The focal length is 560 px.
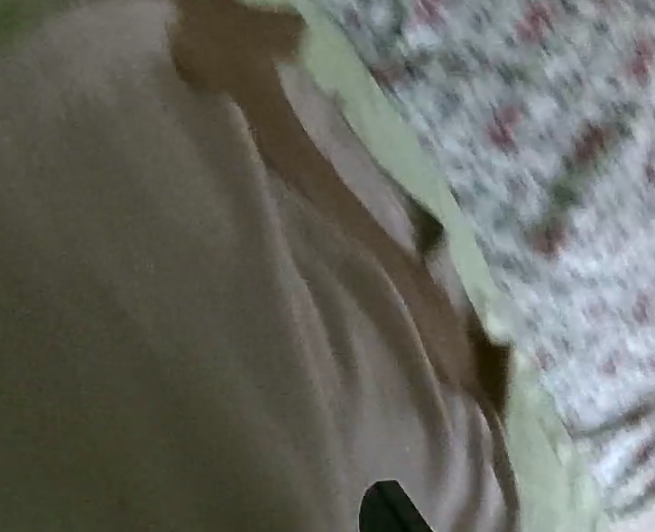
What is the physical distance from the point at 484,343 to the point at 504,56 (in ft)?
0.93

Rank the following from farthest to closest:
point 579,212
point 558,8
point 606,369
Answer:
point 606,369 > point 579,212 > point 558,8

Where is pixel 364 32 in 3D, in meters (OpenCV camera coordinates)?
(0.047, -0.230, 0.517)

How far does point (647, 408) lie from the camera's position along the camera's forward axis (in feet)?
2.71

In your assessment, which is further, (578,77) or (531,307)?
(531,307)

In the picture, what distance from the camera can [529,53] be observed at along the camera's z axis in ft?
1.66

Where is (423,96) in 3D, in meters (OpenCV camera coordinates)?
(0.105, -0.174, 0.550)

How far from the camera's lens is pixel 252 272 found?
0.15m

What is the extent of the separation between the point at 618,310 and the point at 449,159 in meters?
0.35

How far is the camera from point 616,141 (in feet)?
1.80

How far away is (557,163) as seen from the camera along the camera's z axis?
0.57 metres

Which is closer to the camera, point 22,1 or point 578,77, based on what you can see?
point 22,1

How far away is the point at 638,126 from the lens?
53.7 cm

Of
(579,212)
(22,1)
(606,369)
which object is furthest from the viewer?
(606,369)

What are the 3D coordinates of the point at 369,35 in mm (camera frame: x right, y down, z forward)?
(52, -227, 519)

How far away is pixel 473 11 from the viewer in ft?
1.60

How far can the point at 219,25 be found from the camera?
23.8 cm

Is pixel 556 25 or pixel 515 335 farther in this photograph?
pixel 515 335

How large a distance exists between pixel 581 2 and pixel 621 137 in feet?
0.53

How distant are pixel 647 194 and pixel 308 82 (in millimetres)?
465

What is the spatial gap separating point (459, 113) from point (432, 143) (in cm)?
4.5

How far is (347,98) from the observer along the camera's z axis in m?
0.44

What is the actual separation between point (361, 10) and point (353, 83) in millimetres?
101
